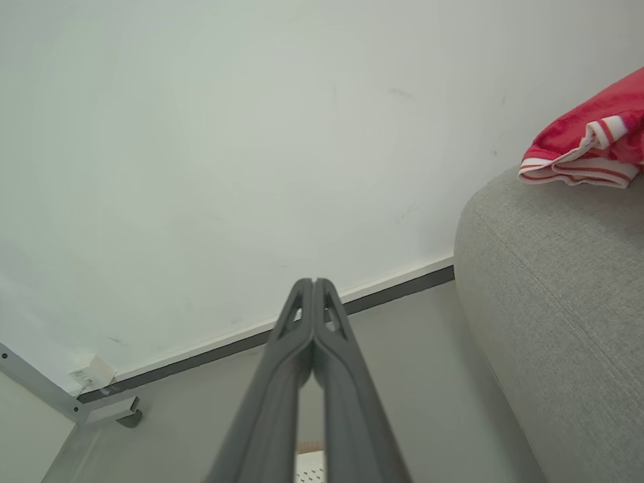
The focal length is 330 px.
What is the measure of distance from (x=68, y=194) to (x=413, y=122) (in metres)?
0.693

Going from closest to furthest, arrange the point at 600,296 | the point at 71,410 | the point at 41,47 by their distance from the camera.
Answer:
1. the point at 600,296
2. the point at 41,47
3. the point at 71,410

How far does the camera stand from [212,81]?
1.848 feet

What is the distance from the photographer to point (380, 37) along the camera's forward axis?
20.90 inches

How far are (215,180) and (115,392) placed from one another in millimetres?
771

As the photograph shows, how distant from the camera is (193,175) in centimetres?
64.2

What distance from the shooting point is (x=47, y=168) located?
2.087ft

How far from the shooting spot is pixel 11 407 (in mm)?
680

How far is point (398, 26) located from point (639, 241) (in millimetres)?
457

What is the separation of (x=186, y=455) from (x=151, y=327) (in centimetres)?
33.7

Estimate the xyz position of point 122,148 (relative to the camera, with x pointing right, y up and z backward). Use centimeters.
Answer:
(-37.4, 17.4, -61.7)

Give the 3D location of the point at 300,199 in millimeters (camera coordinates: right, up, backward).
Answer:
(-43, 84, -665)

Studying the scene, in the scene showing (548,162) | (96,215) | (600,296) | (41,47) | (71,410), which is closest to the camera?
(600,296)

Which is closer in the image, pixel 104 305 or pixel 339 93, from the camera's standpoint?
pixel 339 93

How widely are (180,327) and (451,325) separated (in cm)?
66.5

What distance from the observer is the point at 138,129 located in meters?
0.600

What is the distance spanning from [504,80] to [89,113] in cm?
71.8

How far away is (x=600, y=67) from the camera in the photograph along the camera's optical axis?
1.783ft

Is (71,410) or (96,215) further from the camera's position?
(71,410)

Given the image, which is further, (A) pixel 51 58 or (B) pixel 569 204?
(A) pixel 51 58

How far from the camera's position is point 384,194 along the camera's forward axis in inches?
25.92

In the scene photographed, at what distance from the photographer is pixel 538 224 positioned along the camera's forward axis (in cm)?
30.2

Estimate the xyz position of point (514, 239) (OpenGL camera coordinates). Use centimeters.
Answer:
(18.4, 0.2, -31.4)
